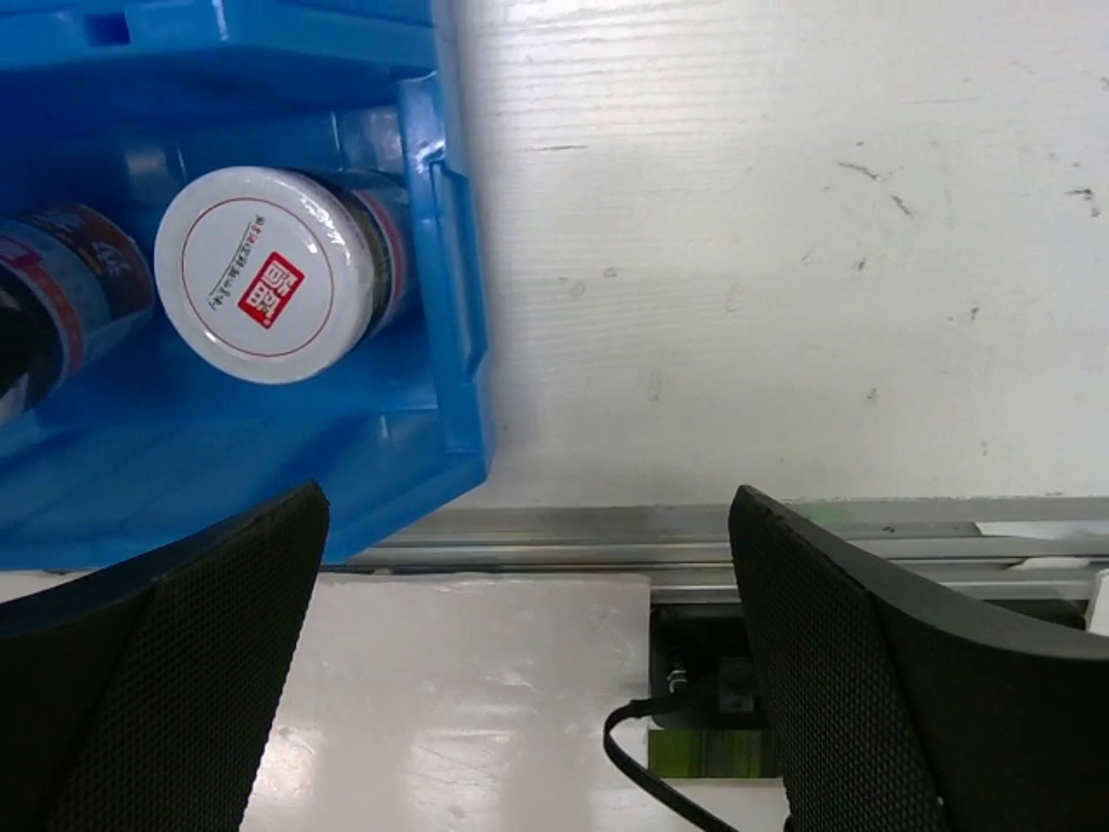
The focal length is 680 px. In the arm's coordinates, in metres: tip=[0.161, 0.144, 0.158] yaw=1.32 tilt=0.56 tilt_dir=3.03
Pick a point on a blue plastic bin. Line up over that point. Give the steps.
Blue plastic bin: pixel (132, 99)
Spot straight below the gripper: (572, 351)
Offset right in the image ≈ -0.136 m
Offset up in the image ≈ 0.092 m
Image right, in the arm's axes = (cos(yaw), sin(yaw)) = (cos(1.32), sin(1.32)) = (0.248, 0.969)
Image up, in the arm's axes = (-sin(yaw), cos(yaw)) = (-0.969, 0.248)
Move = offset right · image right + offset up · image up = -0.136 · (0.248, 0.969) + 0.092 · (-0.969, 0.248) = (-0.123, -0.109) m
Goal = tip + move = (0.161, 0.144) + (-0.123, -0.109) = (0.038, 0.035) m
Distance to move = √((-0.123)² + (-0.109)²) = 0.164 m
Lined up before the move (within 0.02 m)? 0.164 ≥ 0.02, so no
